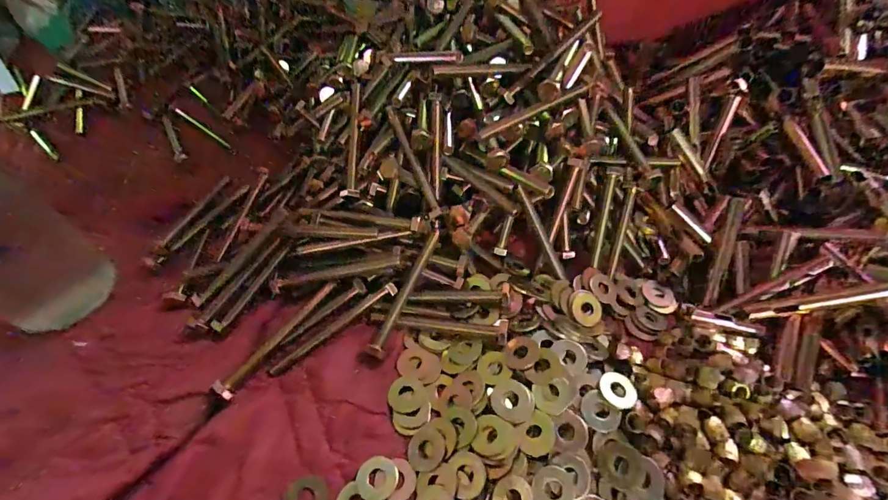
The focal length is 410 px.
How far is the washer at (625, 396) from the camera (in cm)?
26.5
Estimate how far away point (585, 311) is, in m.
0.31
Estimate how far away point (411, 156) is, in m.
0.34
